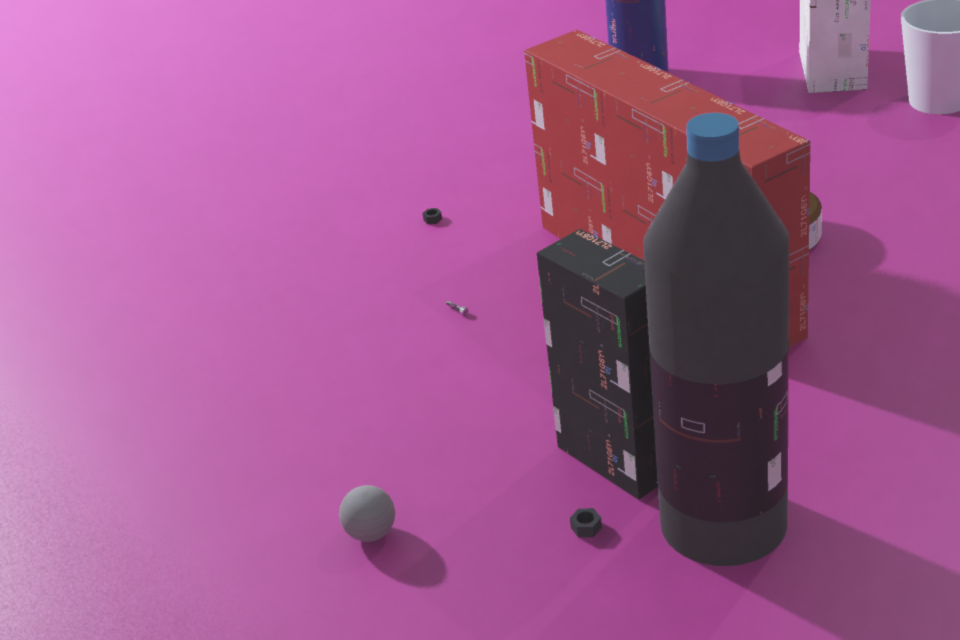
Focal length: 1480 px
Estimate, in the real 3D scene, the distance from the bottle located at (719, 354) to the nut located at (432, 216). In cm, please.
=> ~55.7 cm
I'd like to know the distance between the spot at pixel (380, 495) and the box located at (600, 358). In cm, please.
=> ~18.3 cm
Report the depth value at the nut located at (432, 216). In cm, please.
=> ~140.8 cm
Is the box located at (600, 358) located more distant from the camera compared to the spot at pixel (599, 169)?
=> nope
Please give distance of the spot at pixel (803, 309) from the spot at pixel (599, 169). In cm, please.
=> ~21.1 cm
